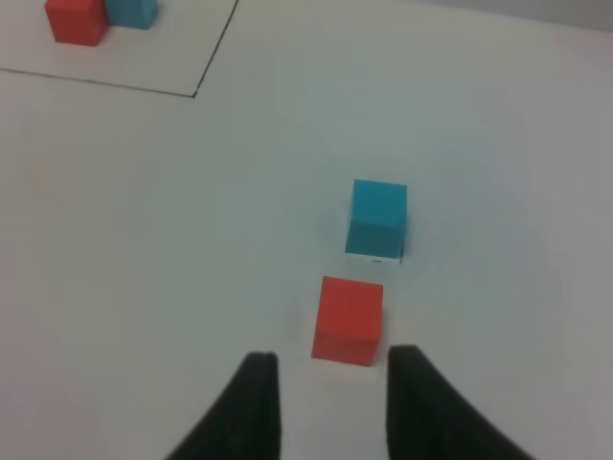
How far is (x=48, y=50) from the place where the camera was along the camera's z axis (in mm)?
552

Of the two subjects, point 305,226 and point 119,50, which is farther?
point 119,50

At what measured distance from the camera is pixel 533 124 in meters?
0.528

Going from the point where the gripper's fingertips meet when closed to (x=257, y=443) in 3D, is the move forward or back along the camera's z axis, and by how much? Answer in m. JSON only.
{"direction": "back", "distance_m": 0.032}

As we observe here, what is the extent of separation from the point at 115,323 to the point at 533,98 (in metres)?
0.426

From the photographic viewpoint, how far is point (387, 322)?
388 millimetres

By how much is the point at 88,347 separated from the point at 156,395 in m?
0.056

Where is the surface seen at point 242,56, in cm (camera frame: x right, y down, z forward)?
(-6.0, -17.4, 56.8)

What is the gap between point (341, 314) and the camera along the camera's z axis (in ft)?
1.139

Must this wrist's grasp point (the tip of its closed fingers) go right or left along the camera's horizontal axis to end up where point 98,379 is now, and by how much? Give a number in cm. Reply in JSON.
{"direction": "left", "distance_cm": 12.9}

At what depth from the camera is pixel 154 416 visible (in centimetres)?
33.9

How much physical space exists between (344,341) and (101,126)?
0.951 ft

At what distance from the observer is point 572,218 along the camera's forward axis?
45.7cm

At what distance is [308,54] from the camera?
578mm

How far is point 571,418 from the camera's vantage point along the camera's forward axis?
1.158ft

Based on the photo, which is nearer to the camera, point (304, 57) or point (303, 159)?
point (303, 159)

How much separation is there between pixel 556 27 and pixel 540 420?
459 mm

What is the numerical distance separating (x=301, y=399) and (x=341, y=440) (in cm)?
3.4

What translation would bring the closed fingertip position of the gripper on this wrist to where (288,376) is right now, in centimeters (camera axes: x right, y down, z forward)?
(-1.4, 5.8, 24.0)

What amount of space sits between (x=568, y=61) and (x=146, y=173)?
1.429 ft

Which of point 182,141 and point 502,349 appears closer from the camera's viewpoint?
point 502,349

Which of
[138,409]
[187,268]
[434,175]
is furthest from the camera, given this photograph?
[434,175]

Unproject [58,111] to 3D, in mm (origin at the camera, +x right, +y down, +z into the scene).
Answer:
(-212, -105, 502)

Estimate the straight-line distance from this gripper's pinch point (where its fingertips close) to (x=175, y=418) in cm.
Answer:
24.6

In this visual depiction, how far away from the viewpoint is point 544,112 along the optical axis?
540 mm

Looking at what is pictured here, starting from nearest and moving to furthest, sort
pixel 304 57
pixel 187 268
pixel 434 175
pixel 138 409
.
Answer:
pixel 138 409, pixel 187 268, pixel 434 175, pixel 304 57

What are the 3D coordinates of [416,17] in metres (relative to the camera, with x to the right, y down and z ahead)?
(0.121, -0.234, 0.630)
